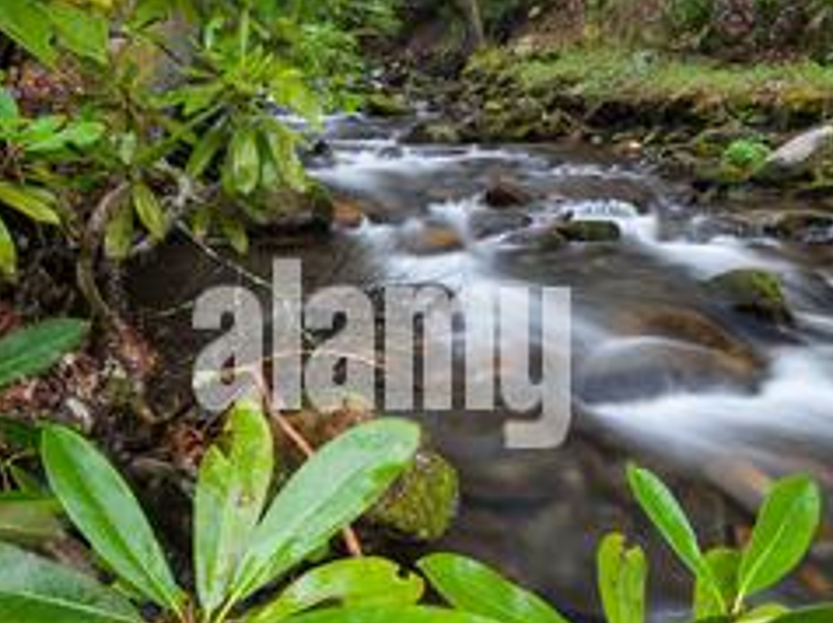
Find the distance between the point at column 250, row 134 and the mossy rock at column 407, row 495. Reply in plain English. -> My estimate is 2.6 feet.
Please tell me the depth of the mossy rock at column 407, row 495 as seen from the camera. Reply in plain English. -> Estimated at 6.5 feet.
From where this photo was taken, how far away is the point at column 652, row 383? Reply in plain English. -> It's roughly 8.9 feet from the lens.
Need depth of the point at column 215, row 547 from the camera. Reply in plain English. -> Somewhere near 3.2 feet.
